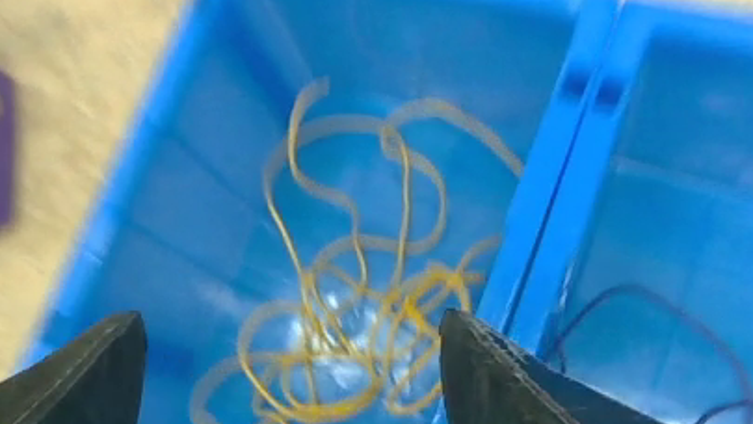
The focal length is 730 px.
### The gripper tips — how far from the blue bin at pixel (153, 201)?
Roughly 14.7 centimeters

